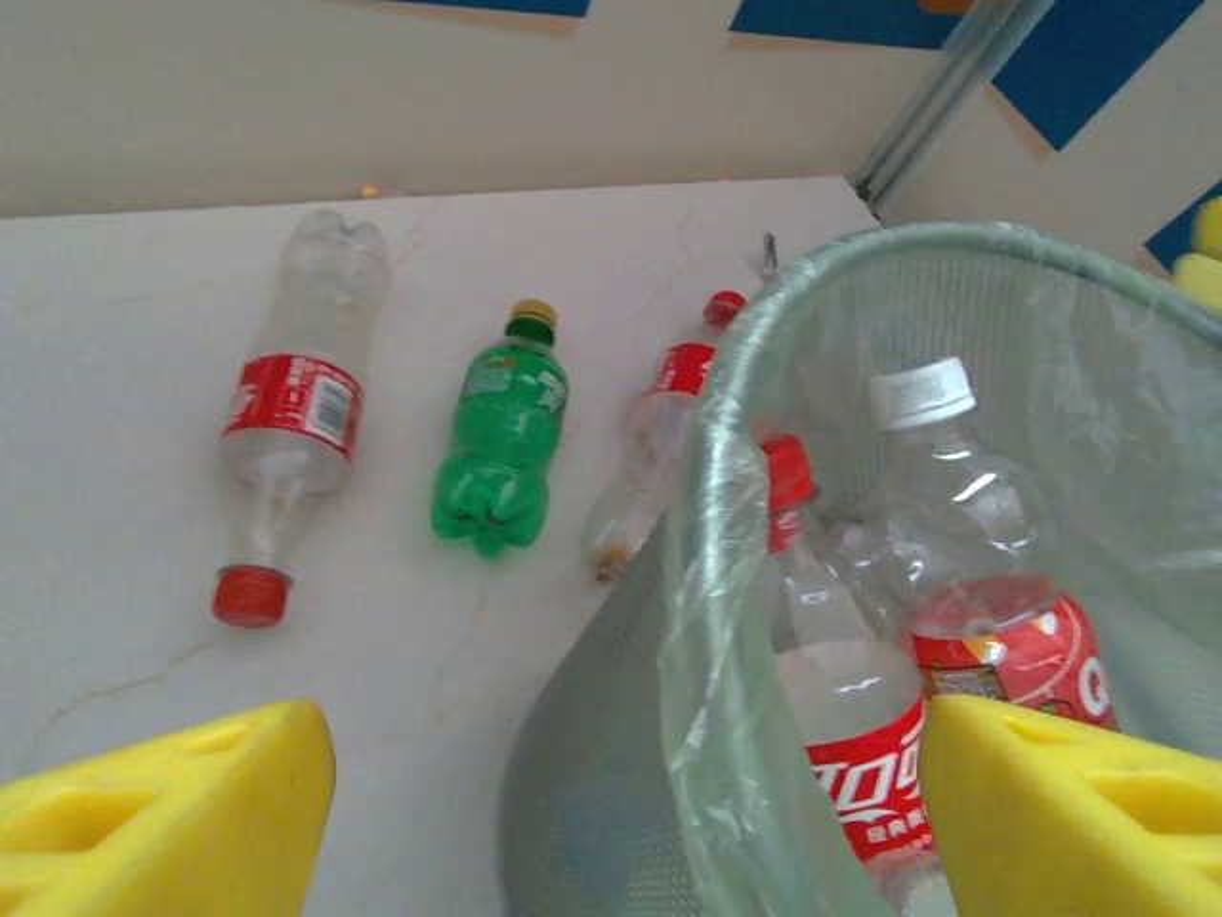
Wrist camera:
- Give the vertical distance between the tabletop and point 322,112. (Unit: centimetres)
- 5.2 cm
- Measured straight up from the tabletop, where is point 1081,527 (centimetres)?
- 21.3 cm
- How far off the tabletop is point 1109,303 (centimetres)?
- 27.6 cm
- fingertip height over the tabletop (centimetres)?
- 28.7 cm
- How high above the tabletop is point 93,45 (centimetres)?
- 9.1 cm
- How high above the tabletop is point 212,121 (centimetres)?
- 4.6 cm
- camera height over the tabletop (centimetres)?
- 37.9 cm
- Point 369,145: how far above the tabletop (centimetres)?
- 2.7 cm
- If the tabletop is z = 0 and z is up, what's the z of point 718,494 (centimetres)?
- 27.5 cm
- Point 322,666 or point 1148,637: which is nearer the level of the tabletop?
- Point 322,666
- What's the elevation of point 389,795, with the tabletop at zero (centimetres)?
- 0.0 cm
